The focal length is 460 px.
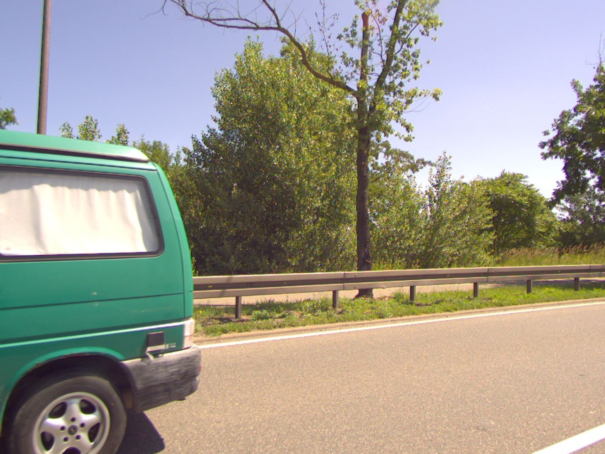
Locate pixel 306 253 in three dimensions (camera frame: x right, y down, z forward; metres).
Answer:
(0.08, 0.78, 13.94)

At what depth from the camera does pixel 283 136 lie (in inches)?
545

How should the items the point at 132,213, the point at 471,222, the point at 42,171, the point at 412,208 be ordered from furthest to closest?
the point at 471,222, the point at 412,208, the point at 132,213, the point at 42,171

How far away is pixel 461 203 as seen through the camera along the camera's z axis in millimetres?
18808

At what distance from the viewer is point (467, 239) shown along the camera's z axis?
22063mm

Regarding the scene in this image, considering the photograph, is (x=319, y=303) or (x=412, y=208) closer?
(x=319, y=303)

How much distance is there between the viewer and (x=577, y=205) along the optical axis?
36.2 metres

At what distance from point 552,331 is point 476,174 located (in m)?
22.0

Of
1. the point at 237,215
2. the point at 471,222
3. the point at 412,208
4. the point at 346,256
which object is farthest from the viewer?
the point at 471,222

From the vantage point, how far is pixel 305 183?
42.1ft

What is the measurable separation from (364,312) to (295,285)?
4.28ft

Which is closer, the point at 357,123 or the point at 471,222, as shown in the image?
the point at 357,123

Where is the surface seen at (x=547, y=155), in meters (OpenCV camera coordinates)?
(8.93, -2.53, 17.77)

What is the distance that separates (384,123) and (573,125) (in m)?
11.0

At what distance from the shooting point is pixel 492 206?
25.3 m

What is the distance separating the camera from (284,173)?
44.9 ft

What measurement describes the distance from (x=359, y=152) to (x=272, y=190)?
13.4ft

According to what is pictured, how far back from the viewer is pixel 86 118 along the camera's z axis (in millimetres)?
12523

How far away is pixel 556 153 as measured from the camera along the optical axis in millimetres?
17603

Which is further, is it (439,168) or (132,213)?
(439,168)

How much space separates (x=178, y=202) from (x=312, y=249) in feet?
36.4

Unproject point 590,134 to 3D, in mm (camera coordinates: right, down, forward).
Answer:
(8919, -2780, 15219)

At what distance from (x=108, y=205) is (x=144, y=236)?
0.29m
